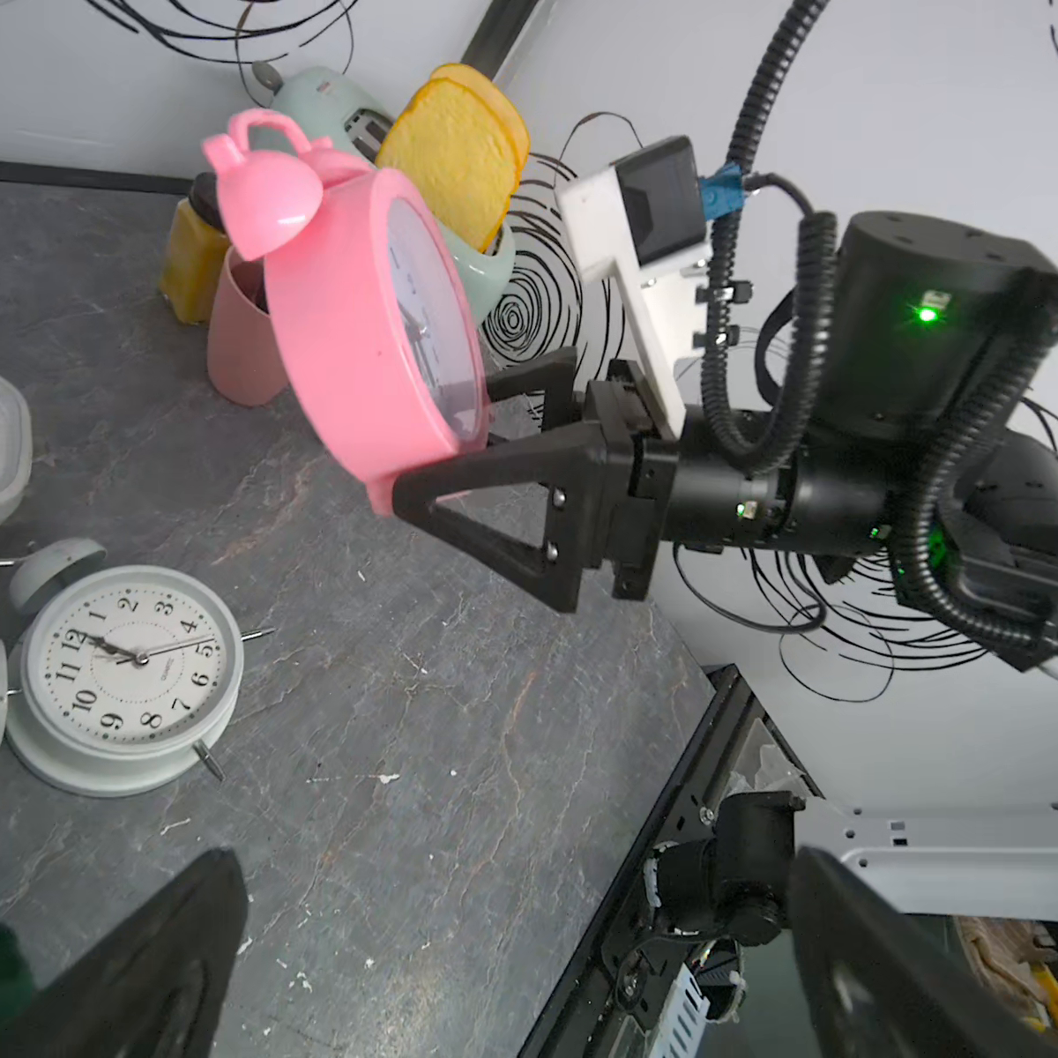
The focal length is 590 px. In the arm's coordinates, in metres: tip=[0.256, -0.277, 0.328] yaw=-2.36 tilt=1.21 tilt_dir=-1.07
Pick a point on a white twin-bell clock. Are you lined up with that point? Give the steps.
White twin-bell clock: at (124, 669)
Going straight down, the gripper lands at: (140, 969)
Gap right in the image ≈ -0.057 m
Gap up in the image ≈ 0.123 m
Image right, in the arm's axes = (cos(yaw), sin(yaw)) = (cos(-2.36), sin(-2.36)) = (-0.710, -0.704)
Image up, in the arm's axes = (-sin(yaw), cos(yaw)) = (0.704, -0.710)
Move = gap right × image right + gap up × image up = -0.057 × (-0.710, -0.704) + 0.123 × (0.704, -0.710) = (0.127, -0.047) m
Target = tip + move = (0.256, -0.277) + (0.127, -0.047) = (0.383, -0.324) m
Length of the move = √(0.127² + (-0.047)²) = 0.135 m
Lined up (within 0.02 m)? 0.135 ≥ 0.02, so no
